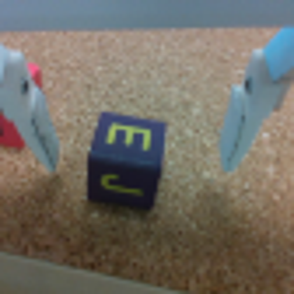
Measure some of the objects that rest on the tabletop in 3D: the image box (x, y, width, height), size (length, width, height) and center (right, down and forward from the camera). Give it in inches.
1. dark purple letter cube: [88, 112, 76, 98], [1.4, 1.3, 1.4], [-0.4, 0.3, 7.6] in

